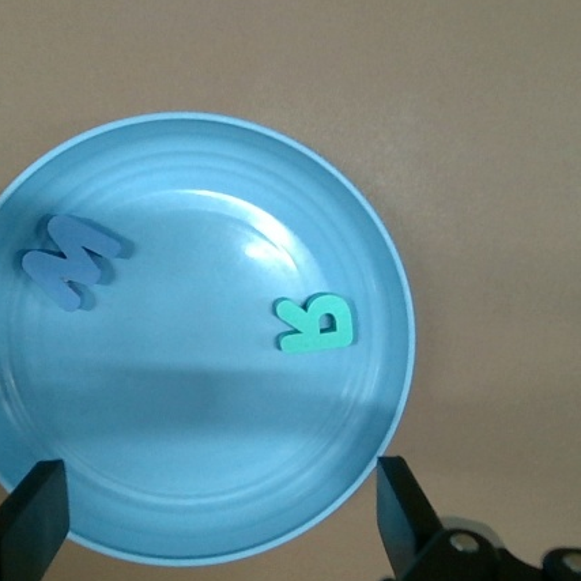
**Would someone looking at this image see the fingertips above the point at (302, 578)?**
Yes

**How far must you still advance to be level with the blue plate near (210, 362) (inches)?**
3.3 inches

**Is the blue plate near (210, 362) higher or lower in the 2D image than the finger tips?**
Higher

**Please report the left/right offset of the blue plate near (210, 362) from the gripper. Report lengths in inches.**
Left by 0.4 inches

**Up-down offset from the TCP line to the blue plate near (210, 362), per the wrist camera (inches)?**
Up by 0.3 inches

